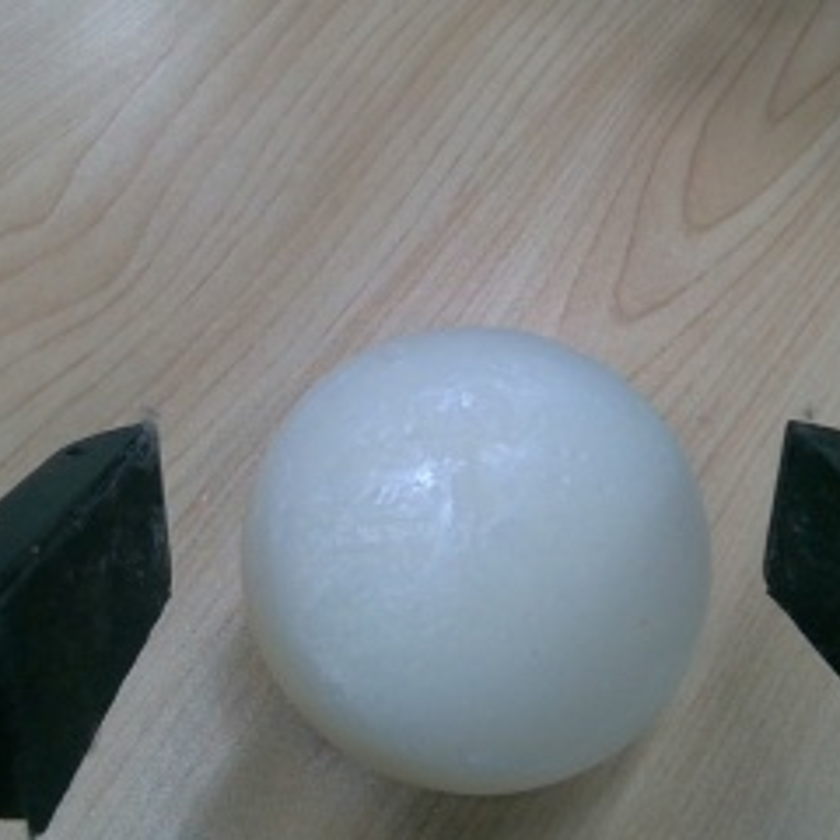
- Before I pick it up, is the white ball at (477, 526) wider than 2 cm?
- Yes.
